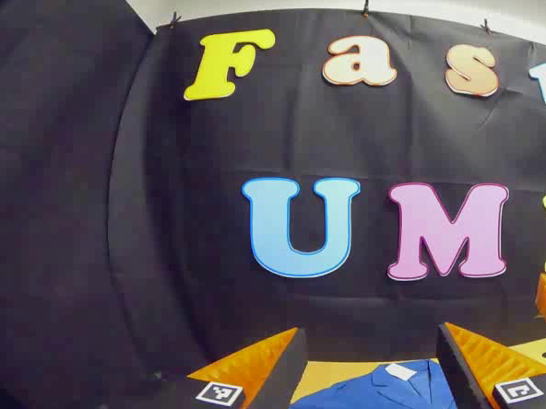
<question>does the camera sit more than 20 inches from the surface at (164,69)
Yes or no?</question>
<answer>yes</answer>
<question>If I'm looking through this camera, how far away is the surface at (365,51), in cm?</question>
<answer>77.2 centimetres</answer>
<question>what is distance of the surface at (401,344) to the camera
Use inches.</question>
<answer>28.2 inches</answer>
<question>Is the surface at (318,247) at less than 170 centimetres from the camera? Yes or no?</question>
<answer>yes</answer>
